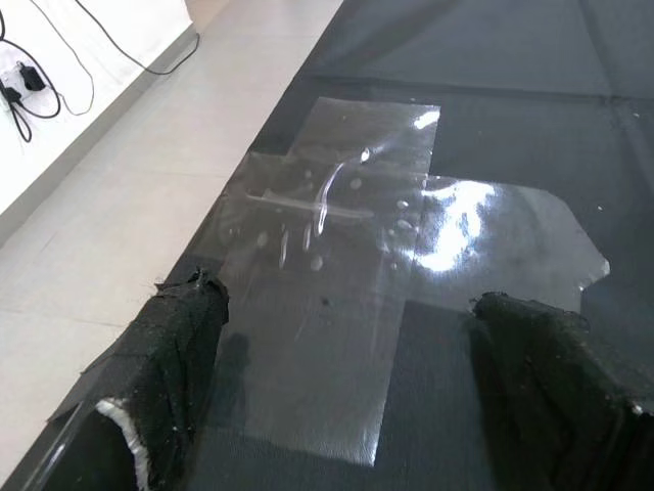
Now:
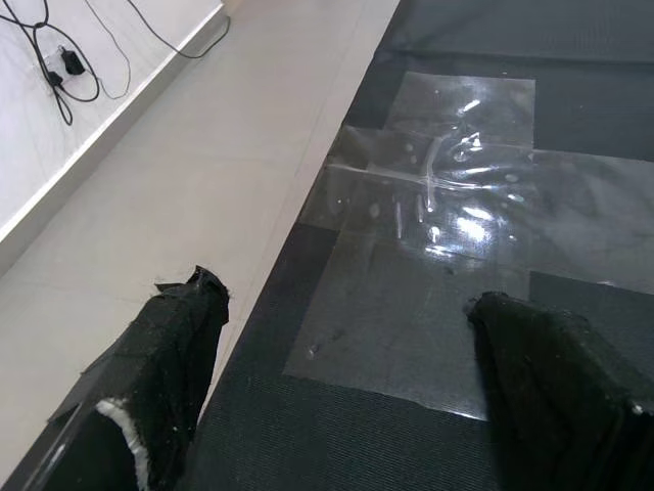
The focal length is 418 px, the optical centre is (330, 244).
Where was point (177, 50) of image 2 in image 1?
[144, 67]
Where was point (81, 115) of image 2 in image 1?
[41, 131]
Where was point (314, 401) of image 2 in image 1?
hidden
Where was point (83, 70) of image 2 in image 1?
[43, 86]
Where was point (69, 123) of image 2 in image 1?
[28, 139]
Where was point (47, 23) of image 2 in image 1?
[4, 38]
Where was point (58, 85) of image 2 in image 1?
[16, 101]
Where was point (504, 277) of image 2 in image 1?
[375, 307]
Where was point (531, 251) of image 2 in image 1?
[407, 279]
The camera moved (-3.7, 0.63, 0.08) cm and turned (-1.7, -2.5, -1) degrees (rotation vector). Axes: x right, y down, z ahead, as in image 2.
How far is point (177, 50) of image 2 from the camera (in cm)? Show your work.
Match in image 1: (144, 67)
Lens distortion: small
Without the rotation = (144, 67) rotated by (1.7, 2.5, 1) degrees = (166, 52)
Shift in x = 166 - 177 = -11 px
Pixels from centre = 166 - 330 = -164 px
Depth = (focal length × move right - pixels from centre × move ahead) / shift = (418 × (-3.7) - (-164) × 0.08) / (-11) = (-1546.6 - (-13.12)) / (-11) = -1533.48 / (-11) = 139.4 cm
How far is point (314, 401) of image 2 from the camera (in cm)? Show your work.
Match in image 1: hidden, so can't triangulate
Estimated depth ≈ 11.4 cm
